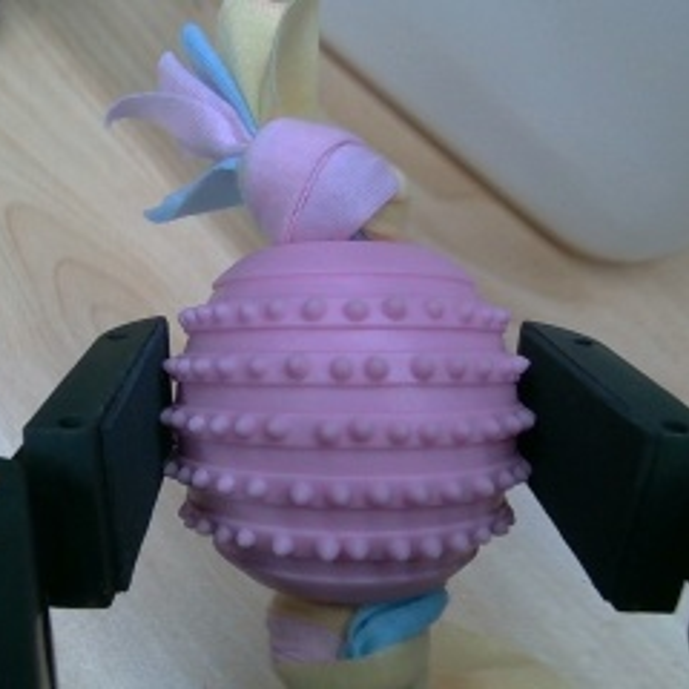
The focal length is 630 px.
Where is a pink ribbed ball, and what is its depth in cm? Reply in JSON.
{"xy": [345, 417], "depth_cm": 7.5}
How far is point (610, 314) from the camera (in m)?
0.207
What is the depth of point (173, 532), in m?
0.181
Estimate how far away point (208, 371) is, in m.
0.083
